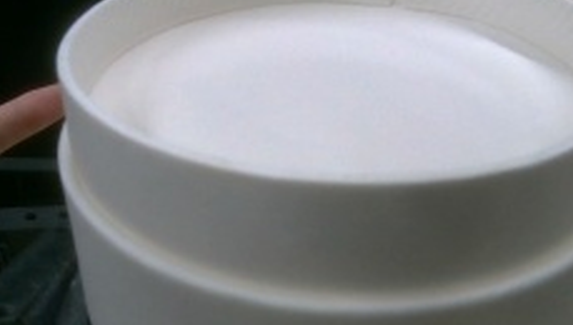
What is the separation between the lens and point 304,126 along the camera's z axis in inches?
2.56

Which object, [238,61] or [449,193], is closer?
[449,193]

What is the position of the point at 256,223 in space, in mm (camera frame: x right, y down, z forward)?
(-3, 5, 45)

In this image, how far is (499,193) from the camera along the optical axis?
0.045 m

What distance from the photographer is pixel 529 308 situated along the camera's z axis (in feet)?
0.169

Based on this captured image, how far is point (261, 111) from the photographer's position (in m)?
0.067

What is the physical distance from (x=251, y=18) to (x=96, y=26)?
2.4 centimetres

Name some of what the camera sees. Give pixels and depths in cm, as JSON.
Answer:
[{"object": "cup", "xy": [334, 281], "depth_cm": 4.6}]

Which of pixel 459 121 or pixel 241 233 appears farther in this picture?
pixel 459 121

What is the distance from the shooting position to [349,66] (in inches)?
2.96

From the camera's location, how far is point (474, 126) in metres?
0.066

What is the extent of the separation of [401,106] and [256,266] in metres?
0.032

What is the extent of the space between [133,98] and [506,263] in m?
0.046

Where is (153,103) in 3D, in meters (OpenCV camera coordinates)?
(-0.017, -0.007, 0.068)

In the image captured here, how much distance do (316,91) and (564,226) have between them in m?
0.033

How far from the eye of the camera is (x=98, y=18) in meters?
0.070

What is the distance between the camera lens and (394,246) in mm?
45

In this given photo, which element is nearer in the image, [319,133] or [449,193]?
[449,193]
